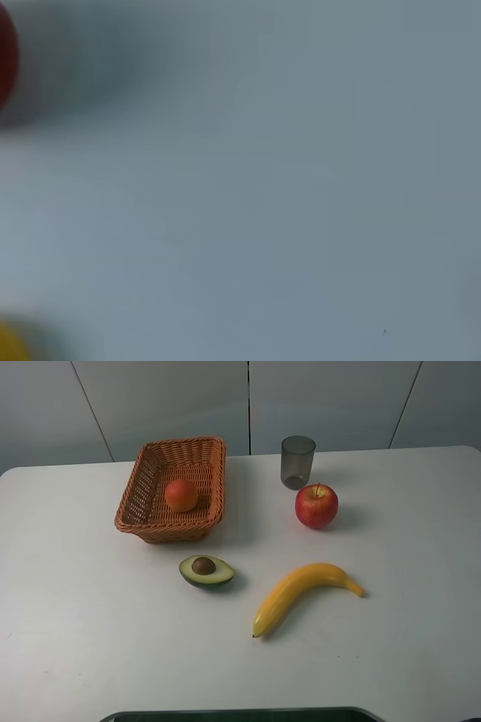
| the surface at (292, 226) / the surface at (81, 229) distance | 10.7 centimeters |
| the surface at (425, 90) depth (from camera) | 38.2 centimeters |
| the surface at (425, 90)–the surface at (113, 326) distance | 19.5 centimeters |
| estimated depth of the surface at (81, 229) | 39.0 centimeters |
